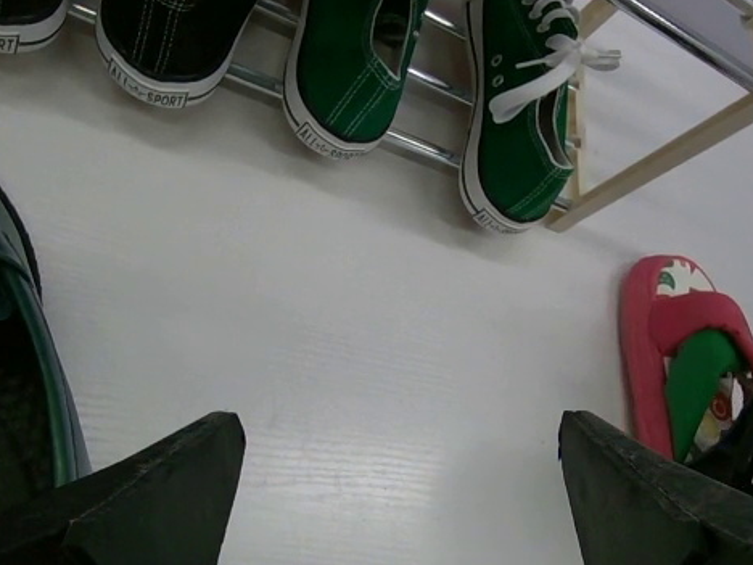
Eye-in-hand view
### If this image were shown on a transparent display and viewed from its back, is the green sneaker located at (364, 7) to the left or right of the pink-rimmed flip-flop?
right

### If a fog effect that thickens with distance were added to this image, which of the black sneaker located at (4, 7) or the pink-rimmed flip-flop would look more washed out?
the pink-rimmed flip-flop

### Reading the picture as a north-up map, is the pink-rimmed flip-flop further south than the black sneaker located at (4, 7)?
yes

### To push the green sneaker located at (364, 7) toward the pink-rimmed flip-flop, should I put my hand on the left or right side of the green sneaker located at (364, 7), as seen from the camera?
left

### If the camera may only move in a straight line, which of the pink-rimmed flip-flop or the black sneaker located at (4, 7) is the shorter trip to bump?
the black sneaker

